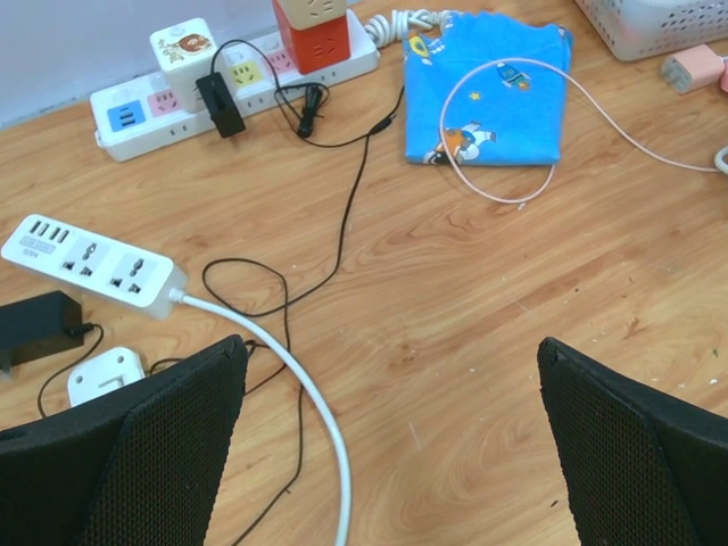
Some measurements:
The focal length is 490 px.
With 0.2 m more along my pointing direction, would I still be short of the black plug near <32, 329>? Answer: no
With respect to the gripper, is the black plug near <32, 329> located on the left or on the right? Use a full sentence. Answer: Measured against the claw, the black plug near <32, 329> lies left.
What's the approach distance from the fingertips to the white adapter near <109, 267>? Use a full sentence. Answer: The forward distance from the fingertips along the gripper's axis to the white adapter near <109, 267> is 19.1 cm.
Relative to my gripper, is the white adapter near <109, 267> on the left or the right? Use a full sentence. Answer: Relative to the gripper, the white adapter near <109, 267> is on the left.
